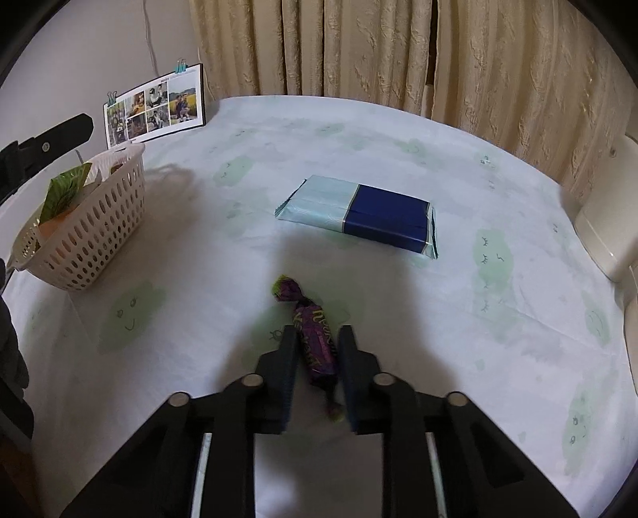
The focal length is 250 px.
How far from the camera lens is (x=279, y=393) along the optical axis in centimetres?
7.4

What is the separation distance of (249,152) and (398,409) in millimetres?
315

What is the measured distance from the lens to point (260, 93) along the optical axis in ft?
2.678

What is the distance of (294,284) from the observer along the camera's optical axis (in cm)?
14.8

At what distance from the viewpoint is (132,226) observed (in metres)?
0.179

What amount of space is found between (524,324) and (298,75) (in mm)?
978

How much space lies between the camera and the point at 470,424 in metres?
0.053

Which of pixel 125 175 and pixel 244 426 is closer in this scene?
pixel 244 426

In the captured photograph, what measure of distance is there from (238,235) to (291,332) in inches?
4.09

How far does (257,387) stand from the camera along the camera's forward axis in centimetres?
7.3

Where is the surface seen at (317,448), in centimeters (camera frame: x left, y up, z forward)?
(0.0, -8.4, 9.4)

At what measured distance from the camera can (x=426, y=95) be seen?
22.63 inches

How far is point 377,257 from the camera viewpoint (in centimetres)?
16.7

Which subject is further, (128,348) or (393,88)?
(393,88)

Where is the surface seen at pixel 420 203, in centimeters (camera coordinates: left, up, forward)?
(-8.4, 5.6, 18.4)

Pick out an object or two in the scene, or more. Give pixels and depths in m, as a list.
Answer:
- purple candy (313, 333): 0.120 m

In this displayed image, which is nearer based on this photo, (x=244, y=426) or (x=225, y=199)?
(x=244, y=426)

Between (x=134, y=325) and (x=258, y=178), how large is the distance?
0.597 ft
